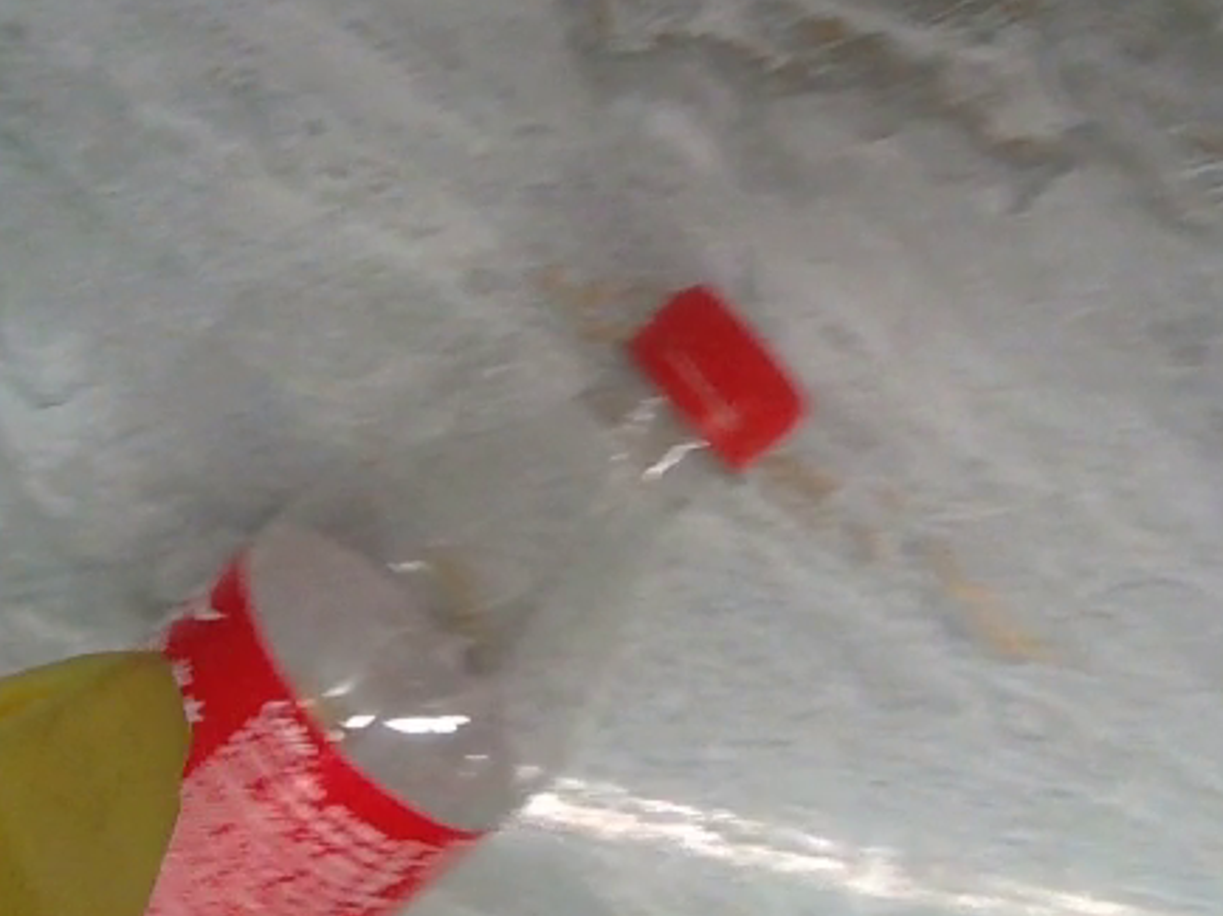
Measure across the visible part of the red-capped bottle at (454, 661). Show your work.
True size ≈ 7.3 cm
Opposite edges: (310, 494), (553, 776)
Apparent size = √((553 - 310)² + (776 - 494)²) = 372 px
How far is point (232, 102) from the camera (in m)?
0.218
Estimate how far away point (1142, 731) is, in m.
0.218
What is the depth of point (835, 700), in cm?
21.7
